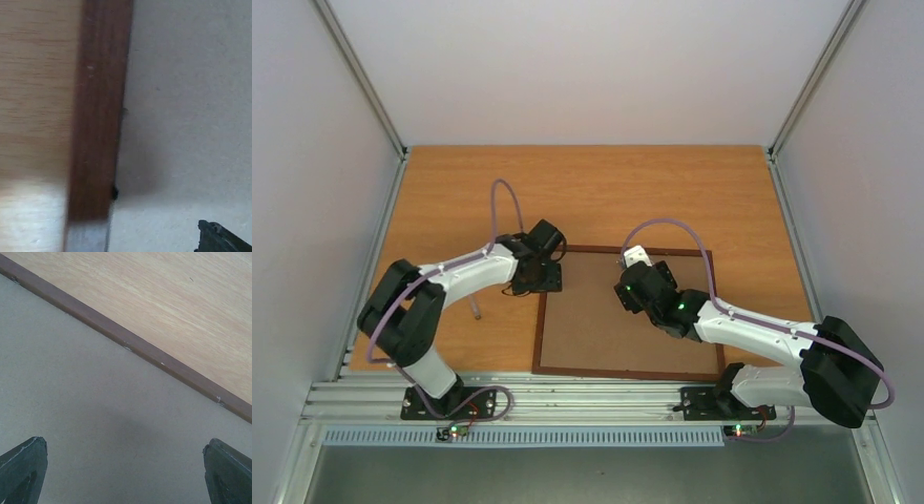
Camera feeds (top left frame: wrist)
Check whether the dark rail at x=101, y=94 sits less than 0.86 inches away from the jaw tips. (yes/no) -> no
